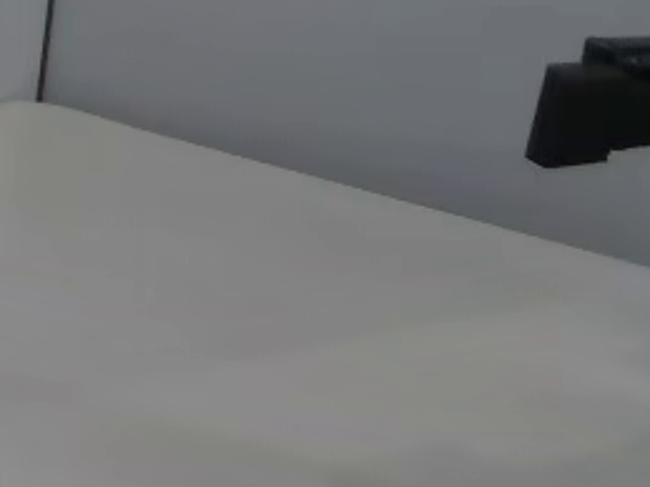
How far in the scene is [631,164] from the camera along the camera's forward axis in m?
0.78

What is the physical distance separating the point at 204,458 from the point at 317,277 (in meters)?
0.20

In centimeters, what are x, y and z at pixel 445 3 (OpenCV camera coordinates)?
(6.0, -11.9, 77.9)

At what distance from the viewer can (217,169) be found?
0.77 metres

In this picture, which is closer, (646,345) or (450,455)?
(450,455)

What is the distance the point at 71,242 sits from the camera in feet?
2.02

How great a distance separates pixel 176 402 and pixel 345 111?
0.34 meters

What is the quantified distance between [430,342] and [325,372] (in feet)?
0.22

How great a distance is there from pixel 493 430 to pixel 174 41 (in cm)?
37.2

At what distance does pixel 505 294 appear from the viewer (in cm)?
66.2

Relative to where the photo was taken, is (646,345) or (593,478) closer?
(593,478)

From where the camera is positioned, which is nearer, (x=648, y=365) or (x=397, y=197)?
(x=648, y=365)

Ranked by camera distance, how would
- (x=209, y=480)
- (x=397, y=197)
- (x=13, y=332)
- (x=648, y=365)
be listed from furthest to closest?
1. (x=397, y=197)
2. (x=648, y=365)
3. (x=13, y=332)
4. (x=209, y=480)

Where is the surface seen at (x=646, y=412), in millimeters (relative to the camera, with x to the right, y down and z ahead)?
(119, 62, 558)

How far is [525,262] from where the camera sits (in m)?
0.72

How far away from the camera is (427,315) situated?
61.5 centimetres

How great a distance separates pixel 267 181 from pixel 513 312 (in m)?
0.18

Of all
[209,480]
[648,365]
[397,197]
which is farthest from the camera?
[397,197]

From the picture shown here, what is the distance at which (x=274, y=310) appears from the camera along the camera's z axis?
58.6 centimetres

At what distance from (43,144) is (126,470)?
34.0 centimetres

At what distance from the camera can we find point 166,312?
560 millimetres

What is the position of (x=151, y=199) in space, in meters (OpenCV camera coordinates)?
(-0.077, -0.019, 0.693)

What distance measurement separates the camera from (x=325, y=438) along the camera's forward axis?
0.48 m
